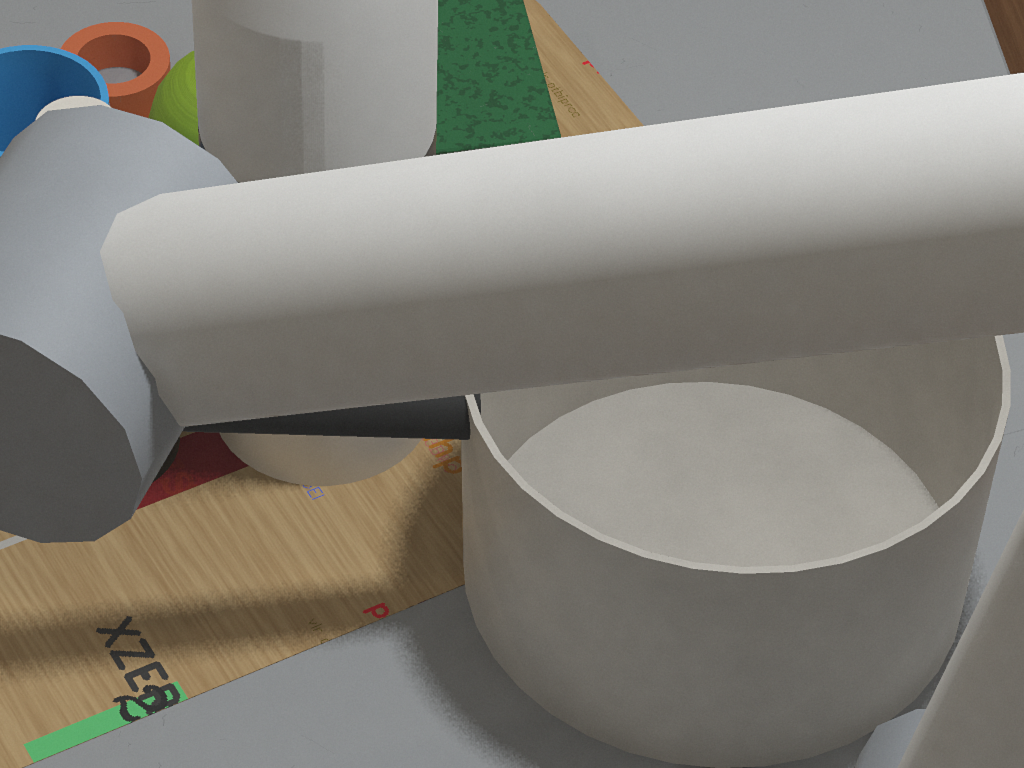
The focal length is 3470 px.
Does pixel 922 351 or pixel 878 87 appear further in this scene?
pixel 878 87

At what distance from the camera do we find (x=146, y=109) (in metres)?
1.50

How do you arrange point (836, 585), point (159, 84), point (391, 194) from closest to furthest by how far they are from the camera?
point (391, 194) → point (836, 585) → point (159, 84)

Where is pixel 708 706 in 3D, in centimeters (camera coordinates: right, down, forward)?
(7.1, 11.6, 124.8)

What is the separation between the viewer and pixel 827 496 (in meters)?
1.36

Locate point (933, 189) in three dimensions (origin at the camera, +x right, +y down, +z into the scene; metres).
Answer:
(0.103, -0.047, 0.845)

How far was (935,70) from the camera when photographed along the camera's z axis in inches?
60.73

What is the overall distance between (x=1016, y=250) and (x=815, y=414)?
55.4 cm

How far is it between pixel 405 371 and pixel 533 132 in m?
0.56

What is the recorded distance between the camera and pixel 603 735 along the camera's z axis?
50.35 inches

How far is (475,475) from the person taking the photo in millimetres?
1253

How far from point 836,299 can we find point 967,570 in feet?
1.43

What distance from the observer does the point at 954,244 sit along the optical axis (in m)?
0.84

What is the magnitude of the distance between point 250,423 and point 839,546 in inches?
10.04

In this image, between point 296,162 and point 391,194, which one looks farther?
point 296,162

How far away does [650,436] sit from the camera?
1.38 metres

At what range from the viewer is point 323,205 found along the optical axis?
3.001 feet

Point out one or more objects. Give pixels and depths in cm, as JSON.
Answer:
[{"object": "pot", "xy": [720, 502], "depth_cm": 135.9}]
